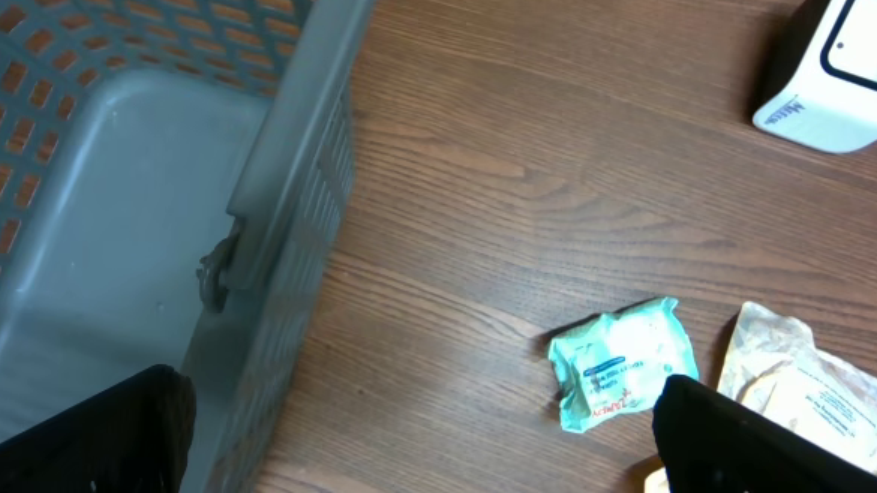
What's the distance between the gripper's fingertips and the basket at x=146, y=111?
I estimate 40.2 cm.

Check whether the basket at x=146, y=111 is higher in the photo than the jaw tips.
Yes.

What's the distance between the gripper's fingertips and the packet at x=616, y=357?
I estimate 31.6 cm.

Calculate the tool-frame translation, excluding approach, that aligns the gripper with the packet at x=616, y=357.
Go 14.9 cm to the right and 17.8 cm down.

